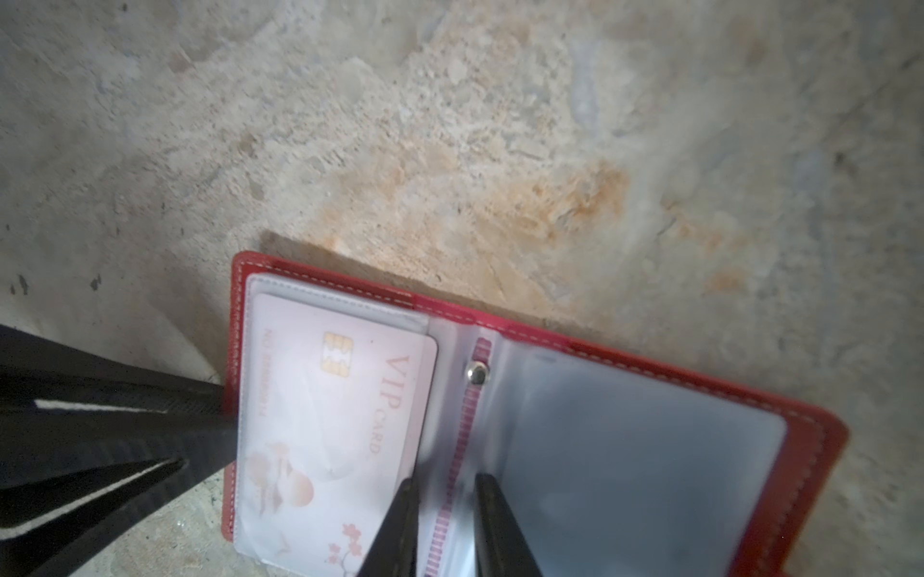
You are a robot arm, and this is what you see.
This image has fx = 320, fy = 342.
Query: Tell me the horizontal and vertical moves to align the end effector with the red card holder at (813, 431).
a: left 0.09 m / up 0.03 m
b: right 0.09 m / down 0.03 m
c: left 0.09 m / down 0.03 m
d: right 0.09 m / up 0.03 m
Result: d
